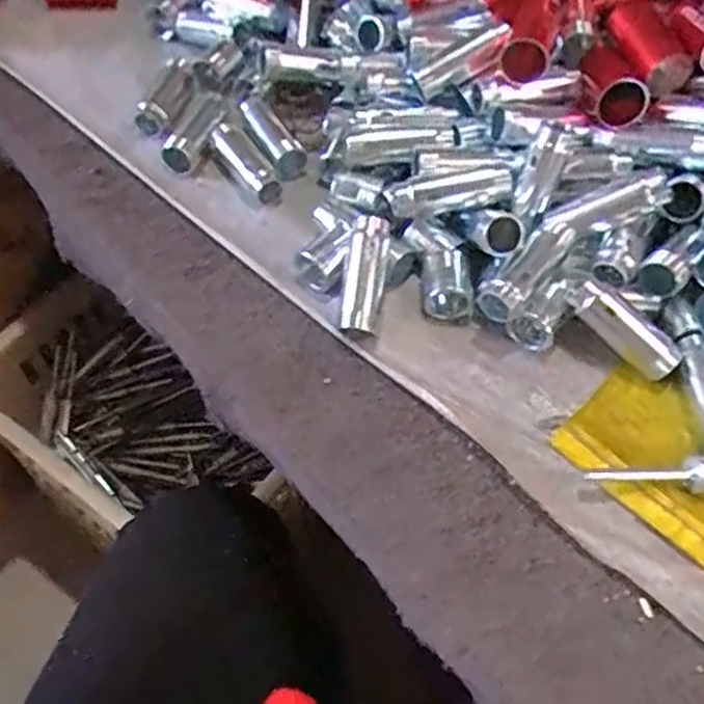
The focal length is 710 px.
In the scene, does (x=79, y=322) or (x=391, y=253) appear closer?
(x=391, y=253)

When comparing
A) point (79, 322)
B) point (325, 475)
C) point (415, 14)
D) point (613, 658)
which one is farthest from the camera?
point (79, 322)

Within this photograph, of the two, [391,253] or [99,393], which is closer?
[391,253]

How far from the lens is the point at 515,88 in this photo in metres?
0.456

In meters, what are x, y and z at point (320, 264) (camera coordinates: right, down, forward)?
(-0.019, -0.053, 0.429)

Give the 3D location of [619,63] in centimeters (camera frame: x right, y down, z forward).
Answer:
(17.6, -19.0, 46.7)

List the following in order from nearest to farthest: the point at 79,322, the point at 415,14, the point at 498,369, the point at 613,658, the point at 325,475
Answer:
1. the point at 613,658
2. the point at 325,475
3. the point at 498,369
4. the point at 415,14
5. the point at 79,322

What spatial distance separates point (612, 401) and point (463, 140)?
0.193 meters

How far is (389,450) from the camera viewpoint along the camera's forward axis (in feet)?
1.241

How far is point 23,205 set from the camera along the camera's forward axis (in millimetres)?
684

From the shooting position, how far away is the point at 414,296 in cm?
44.6

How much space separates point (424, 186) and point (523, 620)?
25.0 centimetres

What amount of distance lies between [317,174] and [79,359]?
0.484 m

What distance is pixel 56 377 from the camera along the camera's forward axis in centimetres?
85.4

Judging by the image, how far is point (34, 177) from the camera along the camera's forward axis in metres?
0.564

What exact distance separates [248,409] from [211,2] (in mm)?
364

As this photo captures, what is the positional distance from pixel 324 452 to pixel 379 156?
0.697 feet

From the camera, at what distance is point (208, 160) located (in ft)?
1.669

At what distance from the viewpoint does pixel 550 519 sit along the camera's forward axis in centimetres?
35.6

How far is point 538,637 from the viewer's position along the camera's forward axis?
12.70 inches

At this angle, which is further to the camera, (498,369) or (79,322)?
(79,322)

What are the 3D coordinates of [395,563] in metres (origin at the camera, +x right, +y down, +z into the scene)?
(0.021, 0.102, 0.344)

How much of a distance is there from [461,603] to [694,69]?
13.73 inches
